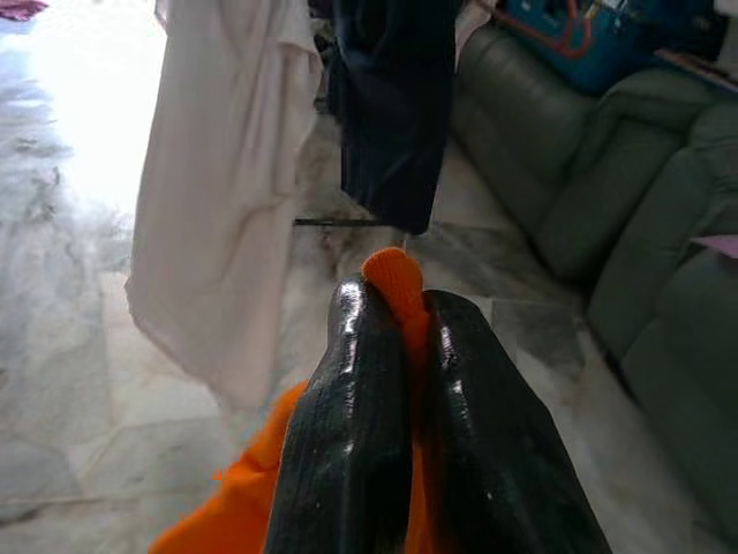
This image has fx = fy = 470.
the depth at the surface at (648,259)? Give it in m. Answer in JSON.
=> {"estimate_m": 0.956}
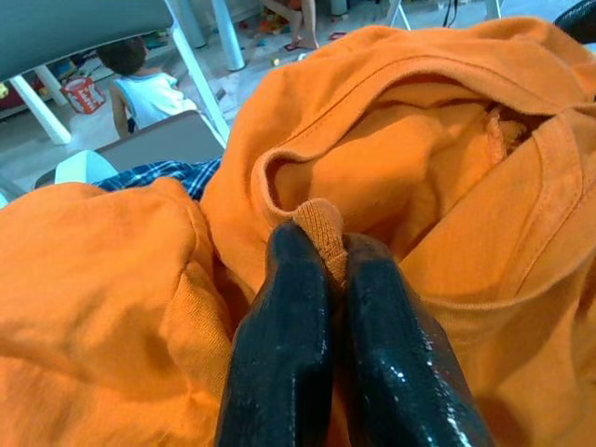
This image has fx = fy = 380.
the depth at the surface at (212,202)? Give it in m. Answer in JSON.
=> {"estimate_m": 0.149}
